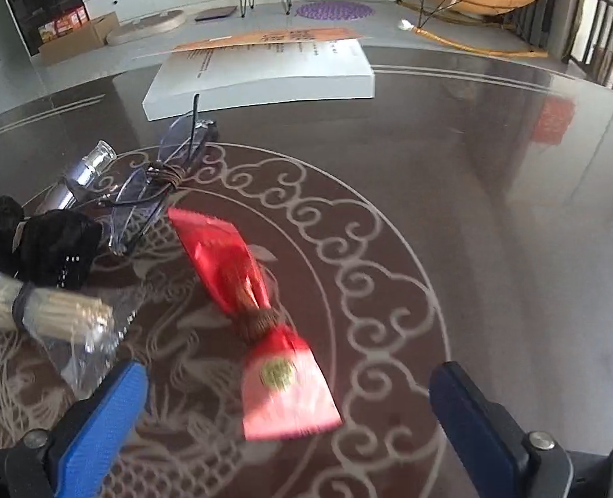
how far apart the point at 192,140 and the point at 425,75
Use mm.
~240 millimetres

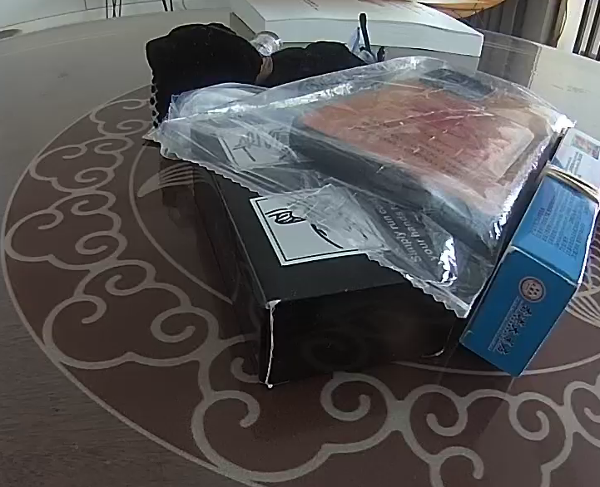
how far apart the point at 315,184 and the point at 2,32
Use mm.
~2857 millimetres

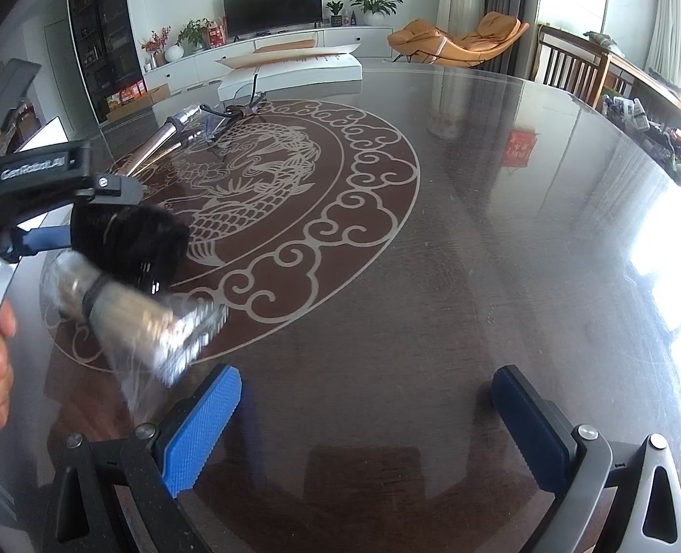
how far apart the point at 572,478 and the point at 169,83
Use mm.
~3316 millimetres

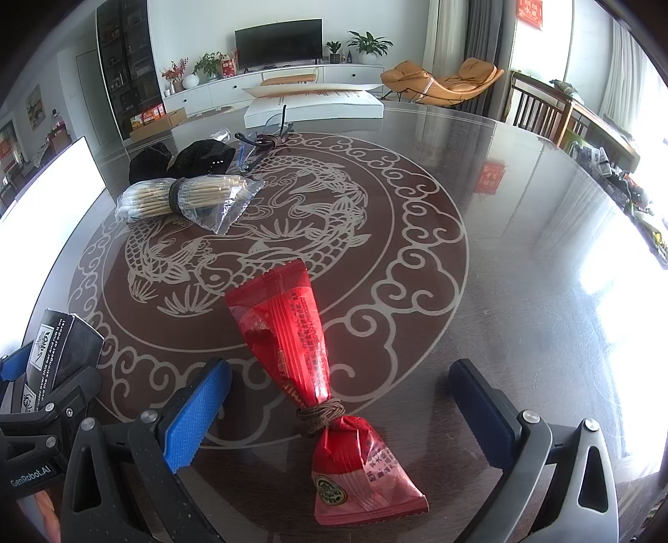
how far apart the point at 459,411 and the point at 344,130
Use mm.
~319 millimetres

